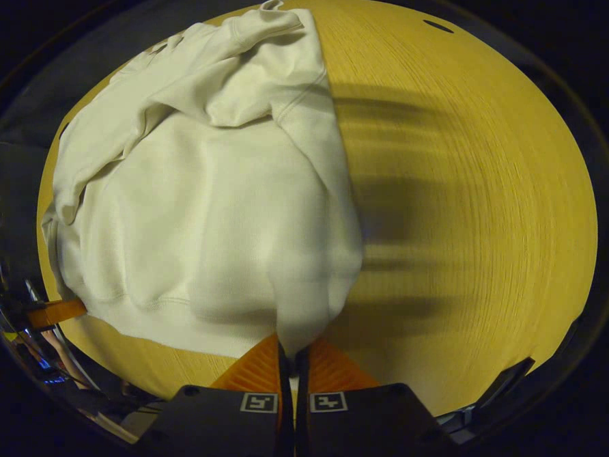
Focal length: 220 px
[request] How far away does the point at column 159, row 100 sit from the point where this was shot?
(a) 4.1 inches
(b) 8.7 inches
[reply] a
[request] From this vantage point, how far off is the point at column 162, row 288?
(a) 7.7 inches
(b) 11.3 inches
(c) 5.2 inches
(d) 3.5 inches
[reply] c
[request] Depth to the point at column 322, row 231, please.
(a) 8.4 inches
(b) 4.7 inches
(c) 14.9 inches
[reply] b
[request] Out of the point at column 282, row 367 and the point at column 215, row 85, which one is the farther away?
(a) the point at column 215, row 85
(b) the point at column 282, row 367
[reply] a
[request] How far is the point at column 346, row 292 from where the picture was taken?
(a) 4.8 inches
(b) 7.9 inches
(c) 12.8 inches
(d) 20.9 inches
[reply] a
